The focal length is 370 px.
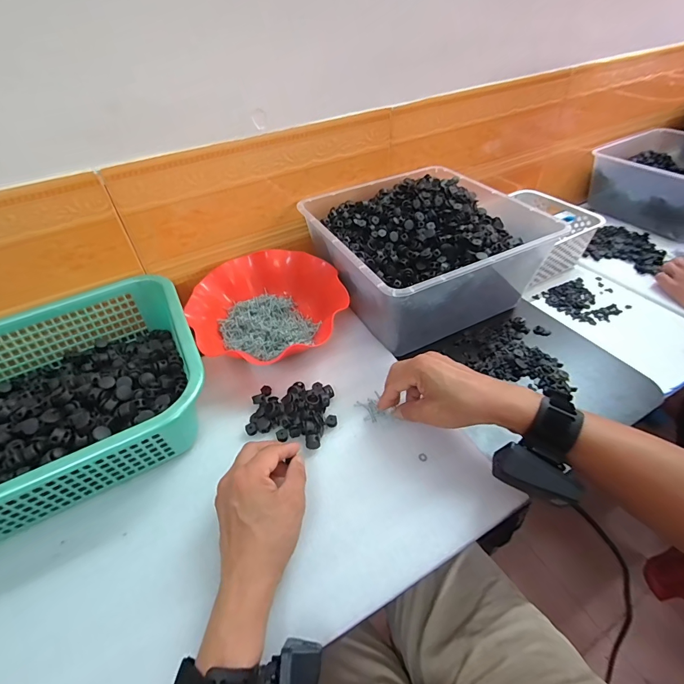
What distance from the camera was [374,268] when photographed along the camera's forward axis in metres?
0.55

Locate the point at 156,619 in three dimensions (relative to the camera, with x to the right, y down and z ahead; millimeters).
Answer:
(-167, 246, 348)

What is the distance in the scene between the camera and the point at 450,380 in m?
0.39

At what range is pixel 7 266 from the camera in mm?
474

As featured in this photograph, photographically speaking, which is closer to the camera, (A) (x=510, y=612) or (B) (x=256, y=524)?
(B) (x=256, y=524)

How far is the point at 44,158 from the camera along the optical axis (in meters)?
0.44

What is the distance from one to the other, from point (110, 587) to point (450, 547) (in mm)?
318

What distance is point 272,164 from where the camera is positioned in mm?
564

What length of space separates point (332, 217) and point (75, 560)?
539 millimetres

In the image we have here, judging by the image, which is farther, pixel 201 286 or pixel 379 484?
pixel 201 286

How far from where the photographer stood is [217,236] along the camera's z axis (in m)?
0.59

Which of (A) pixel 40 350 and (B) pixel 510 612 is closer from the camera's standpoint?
(B) pixel 510 612

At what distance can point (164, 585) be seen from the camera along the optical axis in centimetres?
36.0

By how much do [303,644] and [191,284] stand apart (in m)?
0.51

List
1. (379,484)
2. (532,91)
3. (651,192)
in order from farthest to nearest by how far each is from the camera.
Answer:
(651,192) → (532,91) → (379,484)

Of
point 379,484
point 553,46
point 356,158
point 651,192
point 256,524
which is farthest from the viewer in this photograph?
point 553,46

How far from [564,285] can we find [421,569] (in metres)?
0.69

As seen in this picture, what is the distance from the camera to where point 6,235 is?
1.468 ft

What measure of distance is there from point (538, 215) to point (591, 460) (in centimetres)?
36.4

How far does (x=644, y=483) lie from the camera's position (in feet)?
1.07

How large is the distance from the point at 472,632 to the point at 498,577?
0.08m

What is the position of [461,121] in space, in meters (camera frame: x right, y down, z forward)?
(0.226, -0.423, 0.694)

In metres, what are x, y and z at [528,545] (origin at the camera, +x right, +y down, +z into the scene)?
(0.512, 0.553, 1.095)
